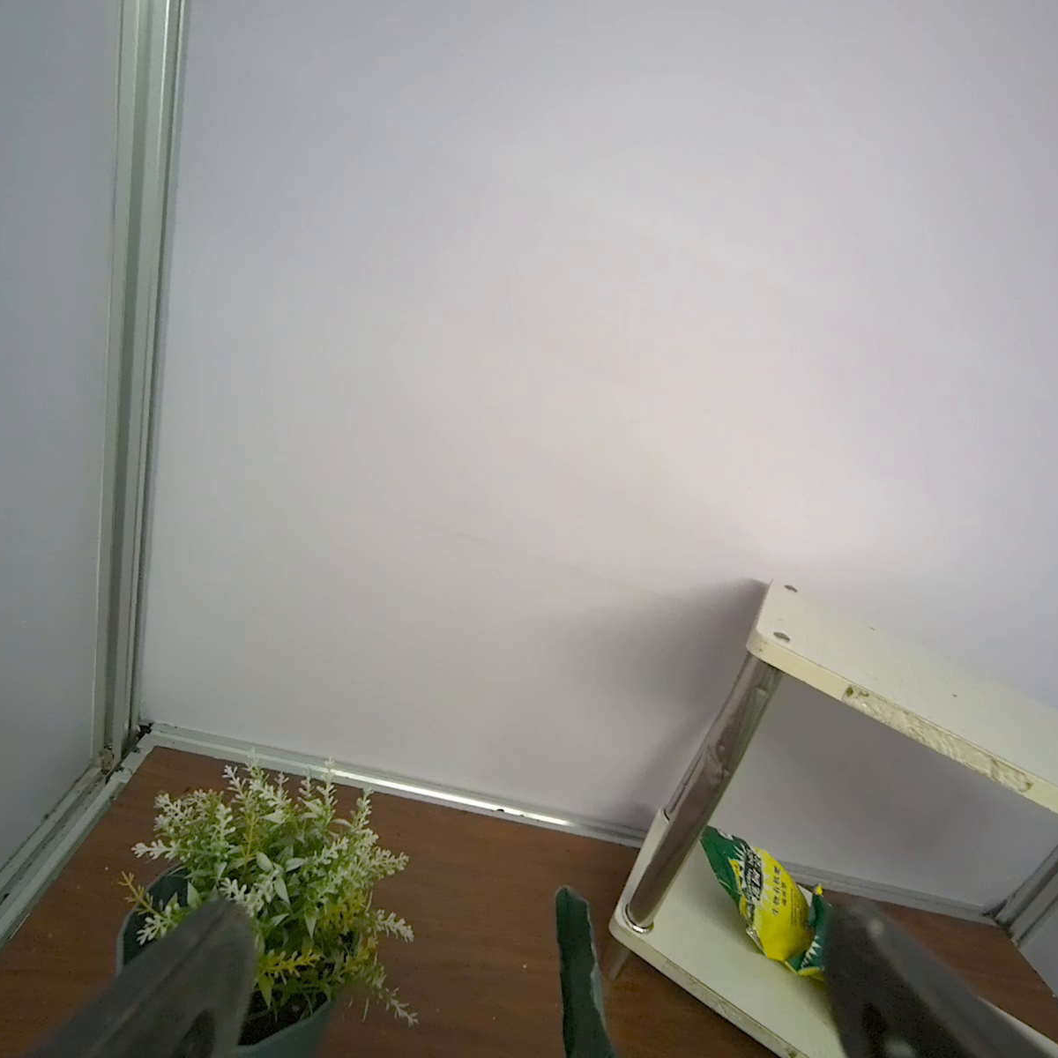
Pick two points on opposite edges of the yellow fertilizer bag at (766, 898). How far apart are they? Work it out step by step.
Actual size: about 6.3 cm
Edge pixels: (746, 930), (784, 870)
Apparent size = sqrt((784 - 746)^2 + (930 - 870)^2) = 71 px
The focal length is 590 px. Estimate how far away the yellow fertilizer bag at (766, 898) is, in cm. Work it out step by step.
Depth = focal length * actual size / apparent size = 590 * 6.3 / 71 = 52.4 cm
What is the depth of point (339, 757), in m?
0.67
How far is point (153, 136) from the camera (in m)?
0.44
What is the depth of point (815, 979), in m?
0.54
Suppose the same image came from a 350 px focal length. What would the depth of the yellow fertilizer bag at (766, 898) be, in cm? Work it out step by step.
Depth = focal length * actual size / apparent size = 350 * 6.3 / 71 = 31.1 cm
